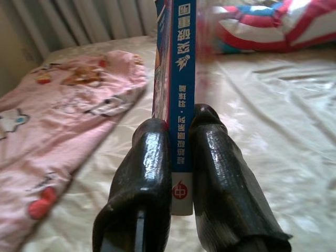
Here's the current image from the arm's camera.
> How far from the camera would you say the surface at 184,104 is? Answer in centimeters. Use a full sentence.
Relative to the camera, the surface at 184,104 sits at a depth of 8.1 cm.
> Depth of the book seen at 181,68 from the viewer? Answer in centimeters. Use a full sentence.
The book seen at 181,68 has a depth from the camera of 8.2 cm.
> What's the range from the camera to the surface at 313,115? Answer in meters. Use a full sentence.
The surface at 313,115 lies at roughly 0.591 m from the camera.
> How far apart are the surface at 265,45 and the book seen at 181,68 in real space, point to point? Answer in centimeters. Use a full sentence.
The actual distance between the surface at 265,45 and the book seen at 181,68 is close to 95.7 cm.
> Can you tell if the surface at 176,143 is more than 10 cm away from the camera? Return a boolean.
false
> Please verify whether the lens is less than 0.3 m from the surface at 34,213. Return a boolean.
false
